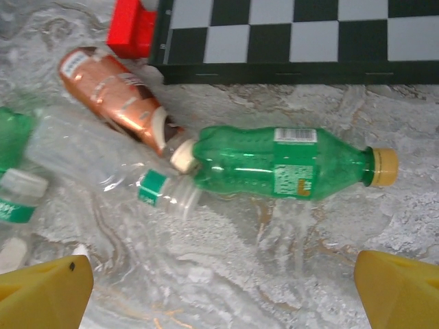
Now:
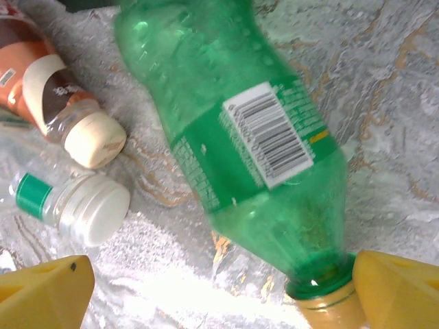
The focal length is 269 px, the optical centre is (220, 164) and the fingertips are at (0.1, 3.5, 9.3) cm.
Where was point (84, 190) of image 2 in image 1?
[182, 186]
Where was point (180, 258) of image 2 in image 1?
[234, 234]
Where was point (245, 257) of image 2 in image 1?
[279, 228]
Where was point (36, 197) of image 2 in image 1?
[154, 187]
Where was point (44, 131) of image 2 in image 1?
[160, 147]
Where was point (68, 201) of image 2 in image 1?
[175, 191]
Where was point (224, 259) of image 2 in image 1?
[265, 231]
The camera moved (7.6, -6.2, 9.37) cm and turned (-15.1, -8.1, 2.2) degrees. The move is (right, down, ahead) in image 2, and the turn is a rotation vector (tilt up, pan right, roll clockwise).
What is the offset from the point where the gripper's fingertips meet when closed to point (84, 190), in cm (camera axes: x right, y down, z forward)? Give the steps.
Match in image 1: (182, 186)
Lens distortion: small
With the camera's turn undone = (182, 186) rotated by (15.1, 8.1, -2.2) degrees = (220, 115)
Shift in x = 220 − 84 = 136 px
Pixels from centre = 220 − 220 = 0 px
Depth = (focal length × move right − pixels from centre × move ahead) / shift = (269 × 7.6 − 0 × 9.37) / 136 = (2044.4 − 0) / 136 = 2044.4 / 136 = 15.0 cm
Right of the camera = (x − centre x) × depth / focal length = (84 − 220) × 15.0 / 269 = -7.6 cm
Down from the camera = (y − centre y) × depth / focal length = (190 − 164) × 15.0 / 269 = 1.4 cm
From the fingertips = (right, down, depth) − fingertips = (-7.6, 1.4, 15.0) − (0.1, 3.5, 9.3) = (-7.7, -2.1, 5.7) cm
Is that point where the fingertips would close? no
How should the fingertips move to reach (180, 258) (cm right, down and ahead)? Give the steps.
Match in image 1: (234, 234)
Lens distortion: small
With the camera's turn undone = (234, 234) rotated by (15.1, 8.1, -2.2) degrees = (273, 161)
Shift in y = 161 − 258 = -97 px
Pixels from centre = 161 − 164 = -3 px
Depth = (focal length × move down − pixels from centre × move ahead) / shift = (269 × (-6.2) − (-3) × 9.37) / (-97) = (-1667.8 − (-28.11)) / (-97) = -1639.69 / (-97) = 16.9 cm
Right of the camera = (x − centre x) × depth / focal length = (180 − 220) × 16.9 / 269 = -2.5 cm
Down from the camera = (y − centre y) × depth / focal length = (258 − 164) × 16.9 / 269 = 5.9 cm
From the fingertips = (right, down, depth) − fingertips = (-2.5, 5.9, 16.9) − (0.1, 3.5, 9.3) = (-2.6, 2.4, 7.6) cm
Is that point where the fingertips would close? no
